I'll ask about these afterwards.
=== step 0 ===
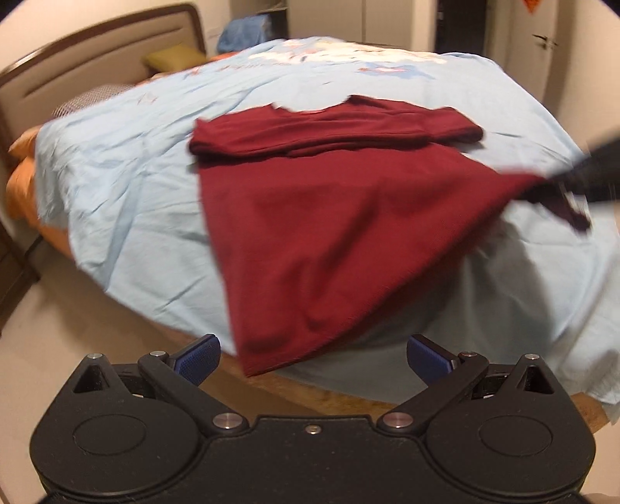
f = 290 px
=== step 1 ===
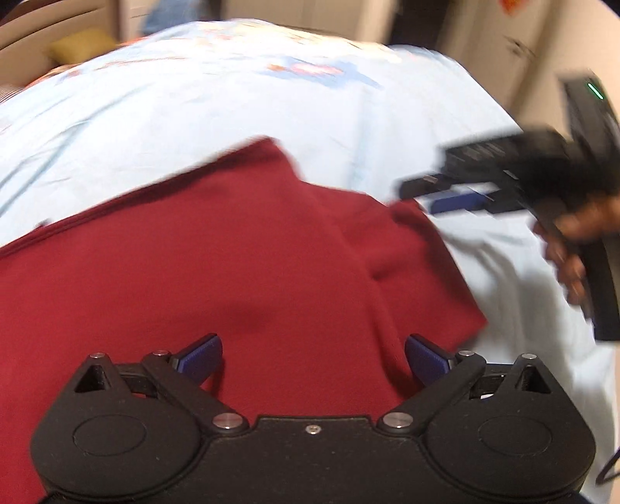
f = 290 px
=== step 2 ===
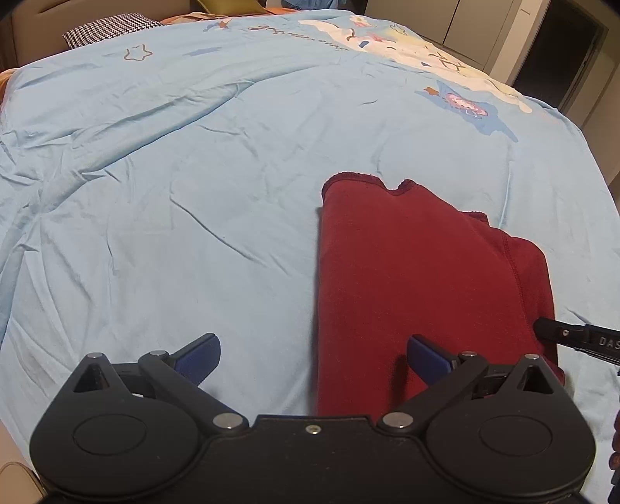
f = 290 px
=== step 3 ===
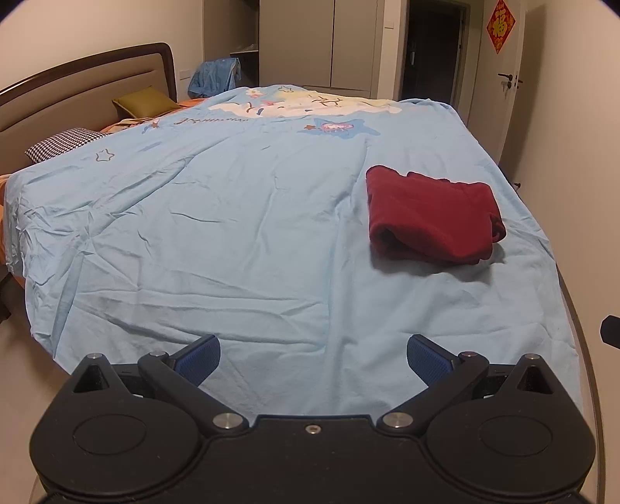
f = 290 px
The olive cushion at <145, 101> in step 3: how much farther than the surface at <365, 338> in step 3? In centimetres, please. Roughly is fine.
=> 120 cm
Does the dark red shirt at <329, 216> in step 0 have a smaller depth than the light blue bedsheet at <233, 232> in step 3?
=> yes
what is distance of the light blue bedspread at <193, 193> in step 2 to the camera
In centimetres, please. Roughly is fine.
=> 28 cm
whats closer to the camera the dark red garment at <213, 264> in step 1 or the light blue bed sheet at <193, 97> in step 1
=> the dark red garment
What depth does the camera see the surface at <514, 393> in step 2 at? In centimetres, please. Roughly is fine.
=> 6 cm
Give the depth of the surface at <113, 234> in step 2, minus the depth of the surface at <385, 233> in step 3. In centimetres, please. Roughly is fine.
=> -17 cm
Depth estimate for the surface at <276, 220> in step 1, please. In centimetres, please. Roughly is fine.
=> 23 cm
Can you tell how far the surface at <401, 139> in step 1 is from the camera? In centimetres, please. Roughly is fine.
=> 38 cm
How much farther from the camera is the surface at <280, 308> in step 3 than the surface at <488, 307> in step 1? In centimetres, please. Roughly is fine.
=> 14 cm
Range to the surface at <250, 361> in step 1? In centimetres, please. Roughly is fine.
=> 16 cm
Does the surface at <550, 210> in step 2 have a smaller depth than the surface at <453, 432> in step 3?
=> no
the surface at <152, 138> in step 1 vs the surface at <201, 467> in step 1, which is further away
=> the surface at <152, 138> in step 1
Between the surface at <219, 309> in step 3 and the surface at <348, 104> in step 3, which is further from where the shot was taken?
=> the surface at <348, 104> in step 3
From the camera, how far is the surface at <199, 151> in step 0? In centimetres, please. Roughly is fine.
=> 39 cm
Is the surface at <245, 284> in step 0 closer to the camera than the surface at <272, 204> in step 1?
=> no
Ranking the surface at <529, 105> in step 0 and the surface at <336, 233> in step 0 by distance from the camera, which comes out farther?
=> the surface at <529, 105> in step 0
